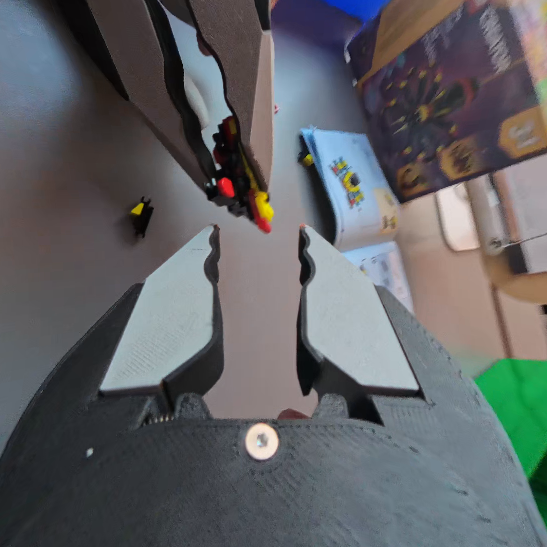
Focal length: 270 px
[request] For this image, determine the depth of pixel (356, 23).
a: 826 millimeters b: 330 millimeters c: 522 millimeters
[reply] b
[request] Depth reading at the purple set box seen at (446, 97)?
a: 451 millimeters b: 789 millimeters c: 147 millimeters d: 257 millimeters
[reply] d
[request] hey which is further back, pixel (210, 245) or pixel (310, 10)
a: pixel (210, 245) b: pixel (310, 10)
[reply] b
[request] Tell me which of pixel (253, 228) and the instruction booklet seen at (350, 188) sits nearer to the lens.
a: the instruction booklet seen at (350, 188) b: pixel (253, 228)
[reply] b
